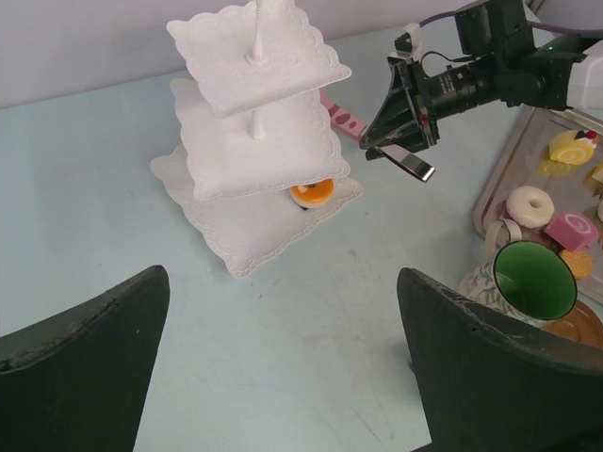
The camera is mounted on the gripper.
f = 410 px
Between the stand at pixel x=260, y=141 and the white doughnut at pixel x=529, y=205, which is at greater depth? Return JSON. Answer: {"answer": "white doughnut"}
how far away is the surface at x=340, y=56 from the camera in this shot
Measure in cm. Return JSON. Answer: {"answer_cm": 78.8}
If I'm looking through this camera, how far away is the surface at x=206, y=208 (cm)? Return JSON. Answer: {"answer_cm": 60.2}
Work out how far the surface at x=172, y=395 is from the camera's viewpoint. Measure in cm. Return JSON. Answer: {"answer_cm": 50.4}
